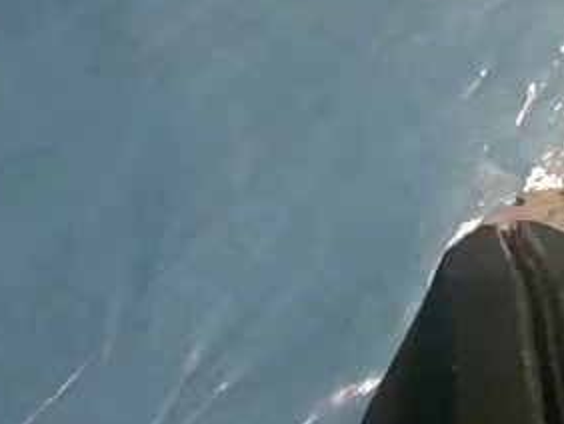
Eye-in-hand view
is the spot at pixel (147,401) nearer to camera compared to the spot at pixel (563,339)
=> No.
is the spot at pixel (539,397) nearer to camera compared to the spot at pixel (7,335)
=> Yes.
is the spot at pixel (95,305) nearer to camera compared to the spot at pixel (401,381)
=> No.
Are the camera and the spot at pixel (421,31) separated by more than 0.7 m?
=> No.
